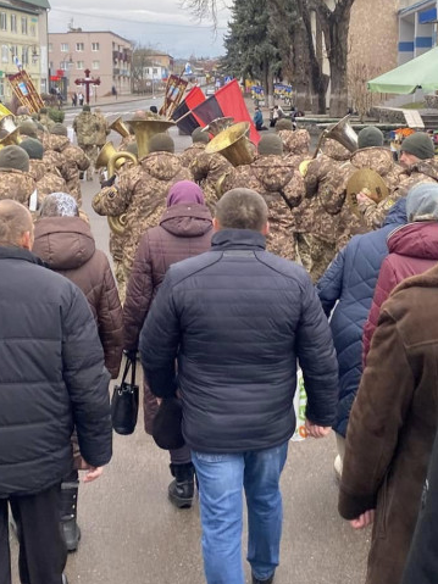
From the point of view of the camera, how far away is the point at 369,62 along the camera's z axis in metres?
49.8

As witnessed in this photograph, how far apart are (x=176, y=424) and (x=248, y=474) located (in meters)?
0.61

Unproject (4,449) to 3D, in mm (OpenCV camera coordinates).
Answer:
(-798, 578, 3114)

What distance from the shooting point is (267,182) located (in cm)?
679

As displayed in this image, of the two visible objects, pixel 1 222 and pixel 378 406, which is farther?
pixel 1 222

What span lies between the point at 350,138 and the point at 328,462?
4.25 m

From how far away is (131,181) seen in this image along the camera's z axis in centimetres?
652

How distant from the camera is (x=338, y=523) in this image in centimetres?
468

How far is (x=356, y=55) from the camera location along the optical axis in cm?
5026

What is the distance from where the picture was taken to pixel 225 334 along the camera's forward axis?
349 centimetres

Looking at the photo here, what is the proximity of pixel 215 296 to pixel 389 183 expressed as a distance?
3104mm

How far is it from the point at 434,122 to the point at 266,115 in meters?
11.5

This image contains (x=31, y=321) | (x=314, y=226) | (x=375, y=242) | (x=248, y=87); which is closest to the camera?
(x=31, y=321)

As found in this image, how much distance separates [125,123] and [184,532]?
7.79 m

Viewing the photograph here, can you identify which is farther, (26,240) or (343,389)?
(343,389)

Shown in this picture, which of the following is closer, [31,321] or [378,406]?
[378,406]

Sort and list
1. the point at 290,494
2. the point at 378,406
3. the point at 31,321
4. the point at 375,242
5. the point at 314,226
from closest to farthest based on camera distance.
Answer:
the point at 378,406 < the point at 31,321 < the point at 375,242 < the point at 290,494 < the point at 314,226

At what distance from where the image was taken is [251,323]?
3476mm

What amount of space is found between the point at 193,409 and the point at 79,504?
1726 mm

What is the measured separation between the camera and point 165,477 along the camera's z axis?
209 inches

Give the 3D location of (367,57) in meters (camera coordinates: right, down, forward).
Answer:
(9.21, -14.49, 49.95)

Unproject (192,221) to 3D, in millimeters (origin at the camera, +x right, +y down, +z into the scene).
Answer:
(-158, -418, 4793)

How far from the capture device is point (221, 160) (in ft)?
25.5
